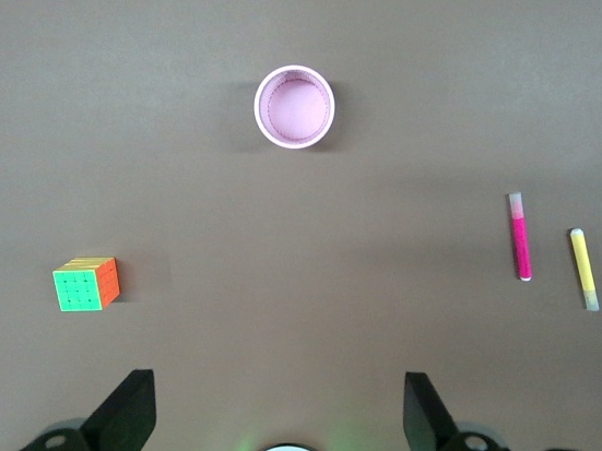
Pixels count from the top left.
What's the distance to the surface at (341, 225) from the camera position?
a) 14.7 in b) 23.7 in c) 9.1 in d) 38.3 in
b) 23.7 in
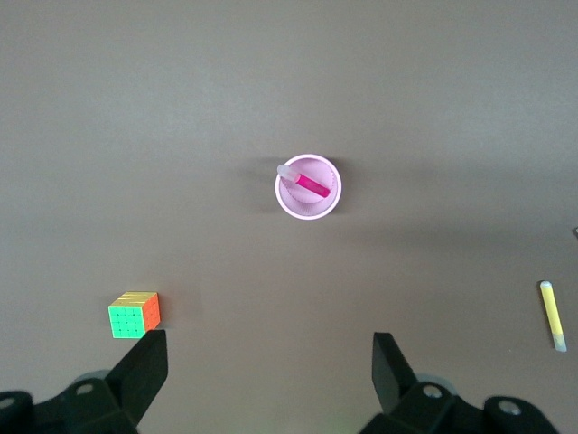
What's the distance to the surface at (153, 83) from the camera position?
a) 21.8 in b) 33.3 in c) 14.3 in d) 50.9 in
a) 21.8 in
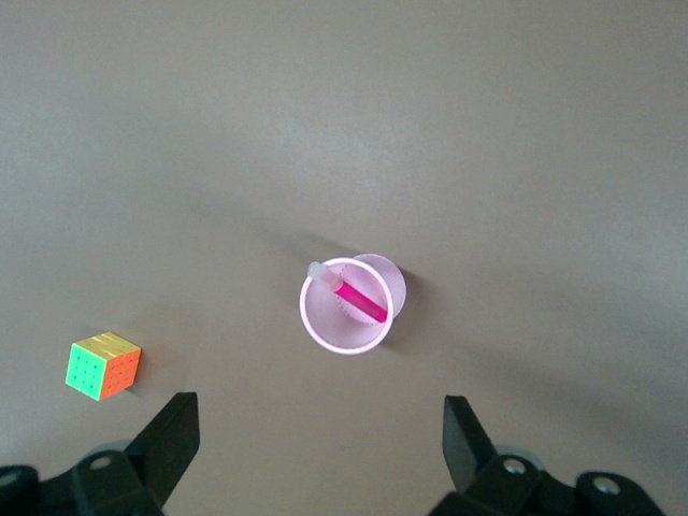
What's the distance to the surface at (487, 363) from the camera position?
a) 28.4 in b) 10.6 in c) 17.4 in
c) 17.4 in
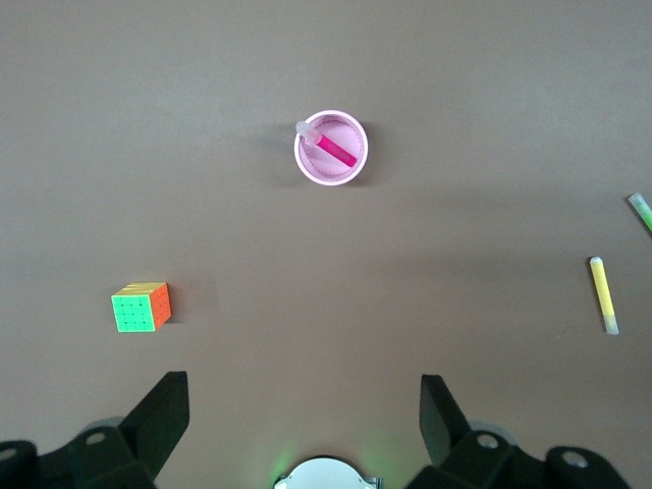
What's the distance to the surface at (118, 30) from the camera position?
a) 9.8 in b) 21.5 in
b) 21.5 in
